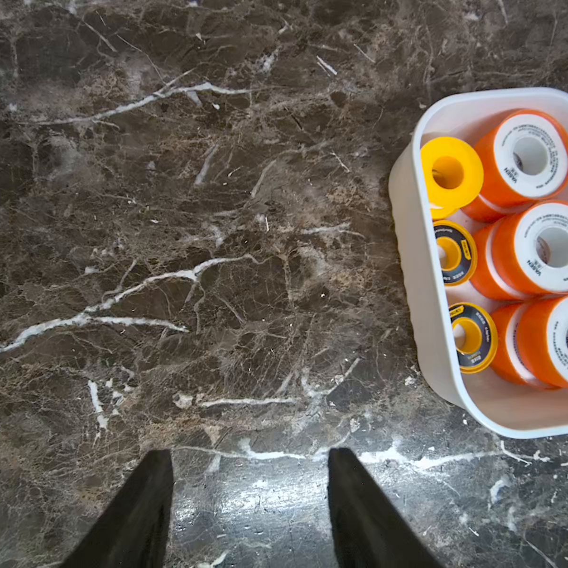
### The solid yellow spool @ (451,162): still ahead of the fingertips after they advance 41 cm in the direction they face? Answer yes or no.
No.

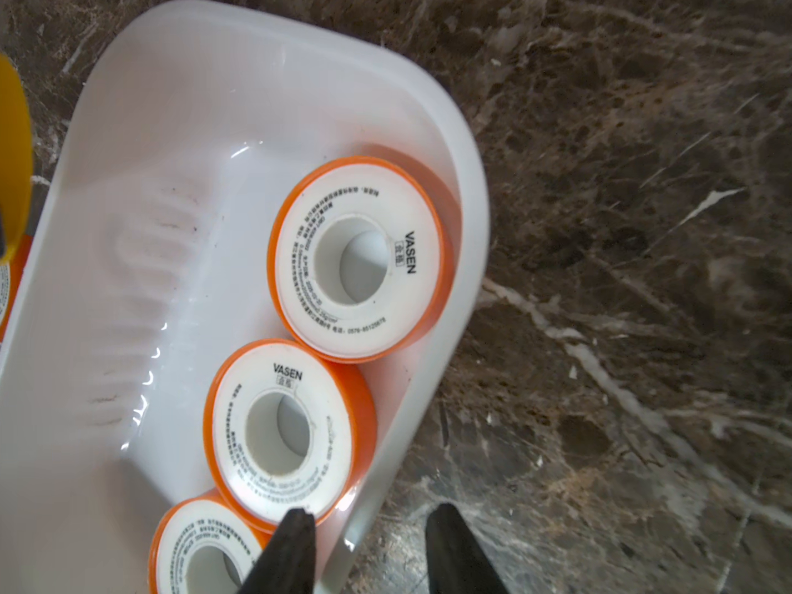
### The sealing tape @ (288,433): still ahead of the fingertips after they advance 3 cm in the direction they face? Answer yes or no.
Yes.

